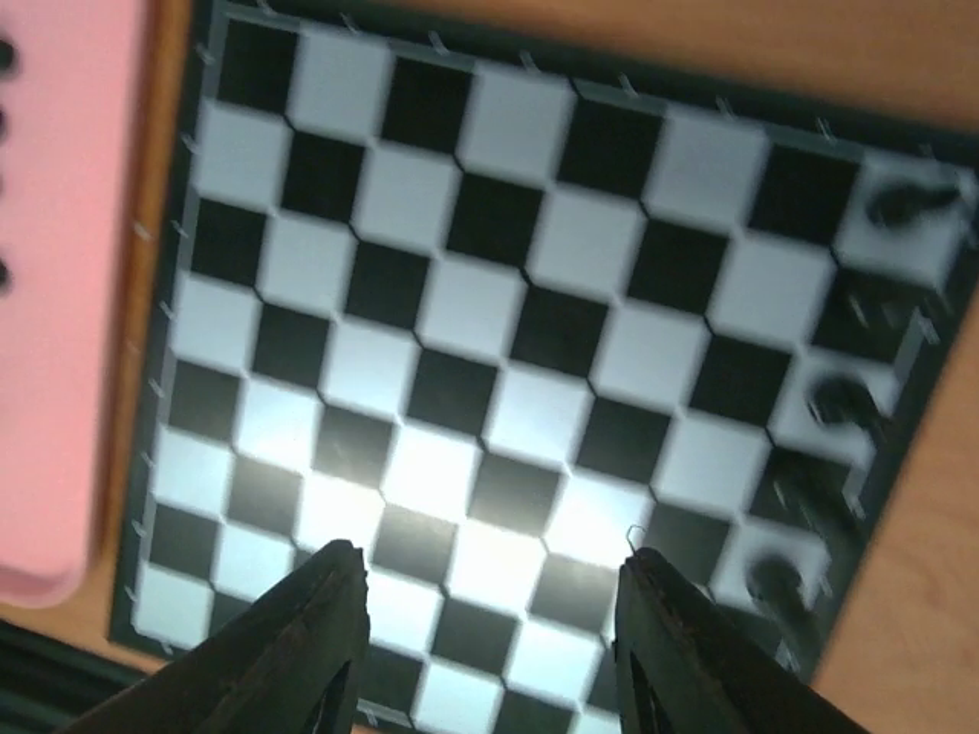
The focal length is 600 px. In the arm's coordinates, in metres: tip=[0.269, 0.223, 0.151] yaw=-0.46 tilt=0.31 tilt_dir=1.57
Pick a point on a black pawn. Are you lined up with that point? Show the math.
Black pawn: at (898, 205)
Where the gripper would land: (547, 403)
Error right in the picture ≈ 0.104 m
Error up in the picture ≈ 0.068 m
Picture right, in the arm's axes = (cos(yaw), sin(yaw)) = (cos(-0.46), sin(-0.46)) = (0.896, -0.444)
Picture up, in the arm's axes = (-sin(yaw), cos(yaw)) = (0.444, 0.896)
Move = error right × picture right + error up × picture up = 0.104 × (0.896, -0.444) + 0.068 × (0.444, 0.896) = (0.123, 0.015) m
Target = tip + move = (0.269, 0.223) + (0.123, 0.015) = (0.392, 0.238) m
Distance to move = √(0.123² + 0.015²) = 0.124 m
Lined up (within 0.02 m)? 0.124 ≥ 0.02, so no
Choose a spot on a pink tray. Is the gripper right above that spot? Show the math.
Pink tray: at (69, 100)
Where the gripper would land: (547, 403)
Error right in the picture ≈ -0.191 m
Error up in the picture ≈ 0.112 m
Picture right, in the arm's axes = (cos(yaw), sin(yaw)) = (cos(-0.46), sin(-0.46)) = (0.896, -0.444)
Picture up, in the arm's axes = (-sin(yaw), cos(yaw)) = (0.444, 0.896)
Move = error right × picture right + error up × picture up = -0.191 × (0.896, -0.444) + 0.112 × (0.444, 0.896) = (-0.121, 0.185) m
Target = tip + move = (0.269, 0.223) + (-0.121, 0.185) = (0.148, 0.408) m
Distance to move = √((-0.121)² + 0.185²) = 0.221 m
Lined up (within 0.02 m)? 0.221 ≥ 0.02, so no
